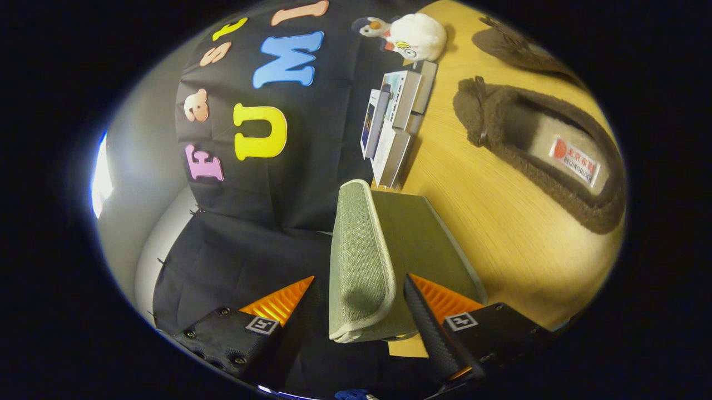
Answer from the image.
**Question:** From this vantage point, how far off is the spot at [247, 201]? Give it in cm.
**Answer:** 101.2 centimetres.

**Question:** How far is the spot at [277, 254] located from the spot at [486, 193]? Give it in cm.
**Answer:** 103.2 centimetres.

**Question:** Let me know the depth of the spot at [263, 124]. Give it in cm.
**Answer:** 68.9 centimetres.

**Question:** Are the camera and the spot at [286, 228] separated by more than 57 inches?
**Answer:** No.

